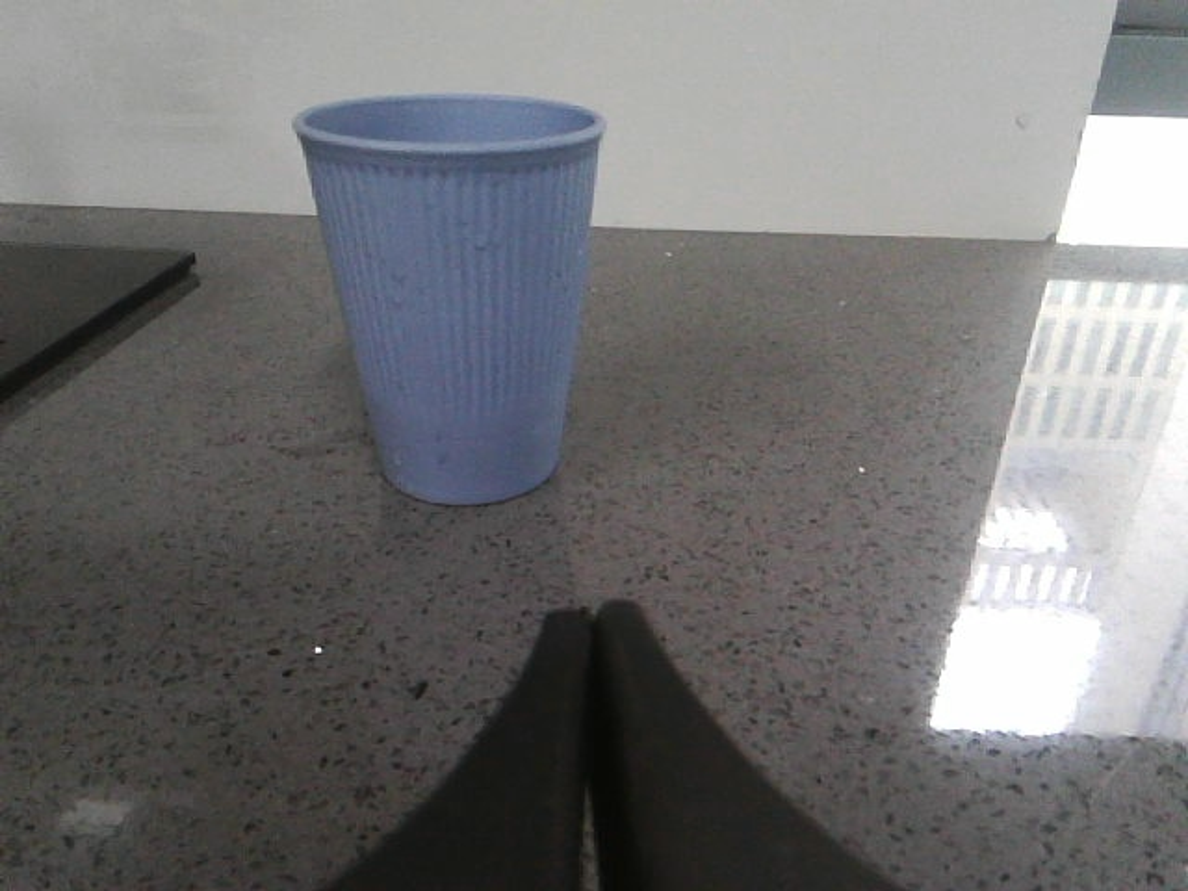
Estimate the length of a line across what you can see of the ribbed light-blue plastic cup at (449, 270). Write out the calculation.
True size ≈ 12.6 cm
Edge pixels: (449, 95), (449, 503)
Apparent size = 503 - 95 = 408 px
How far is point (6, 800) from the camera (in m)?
0.177
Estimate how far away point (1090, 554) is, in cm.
26.1
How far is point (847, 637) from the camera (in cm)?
22.5
